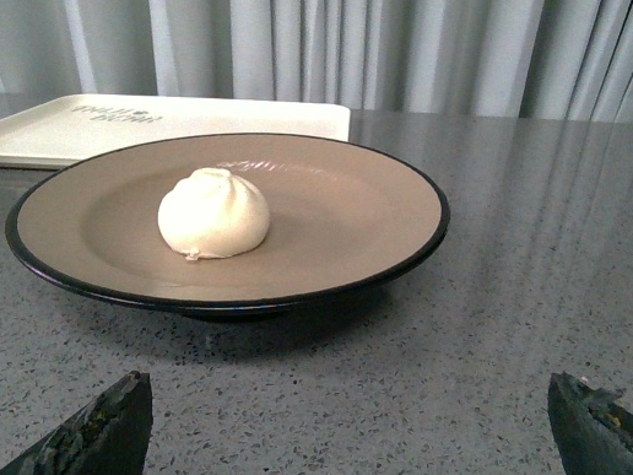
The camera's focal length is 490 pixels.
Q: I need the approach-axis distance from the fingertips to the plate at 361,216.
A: 0.184 m.
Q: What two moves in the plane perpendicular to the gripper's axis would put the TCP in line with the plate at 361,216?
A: Right 0.026 m, down 0.040 m.
